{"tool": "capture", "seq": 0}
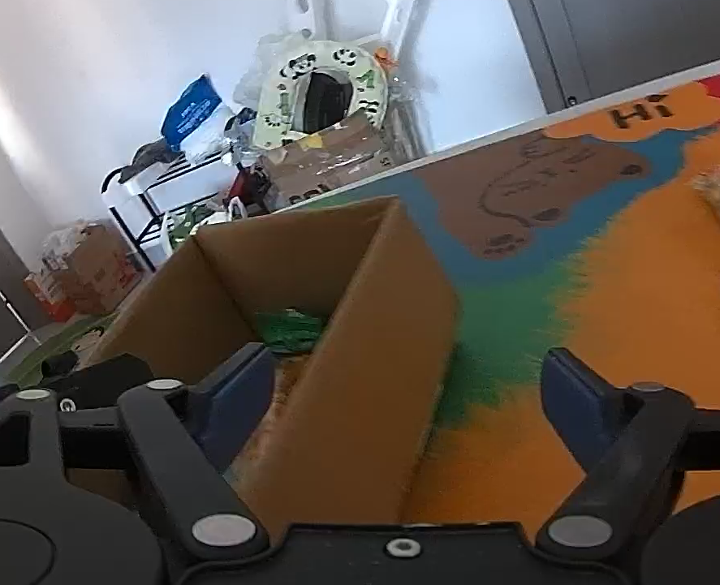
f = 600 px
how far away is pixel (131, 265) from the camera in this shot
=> ~2.52 m
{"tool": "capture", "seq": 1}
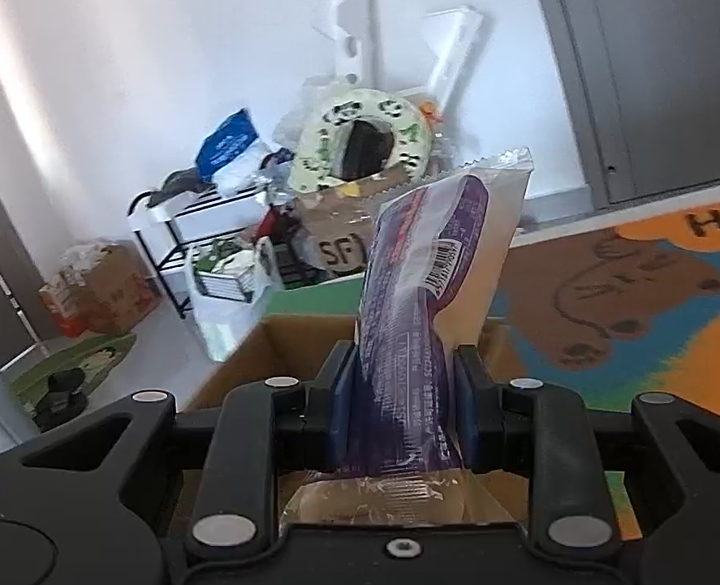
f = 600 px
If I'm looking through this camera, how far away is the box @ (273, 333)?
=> ~0.36 m
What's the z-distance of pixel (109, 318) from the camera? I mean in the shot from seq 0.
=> ~2.37 m
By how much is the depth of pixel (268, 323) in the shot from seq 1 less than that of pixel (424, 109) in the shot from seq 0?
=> 1.59 m
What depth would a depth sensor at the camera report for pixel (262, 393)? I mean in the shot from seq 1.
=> ~0.10 m
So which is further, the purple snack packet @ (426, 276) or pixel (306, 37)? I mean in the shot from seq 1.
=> Pixel (306, 37)
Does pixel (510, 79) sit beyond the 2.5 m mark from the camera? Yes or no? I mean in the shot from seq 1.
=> No
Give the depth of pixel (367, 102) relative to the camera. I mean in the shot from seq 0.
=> ~1.64 m
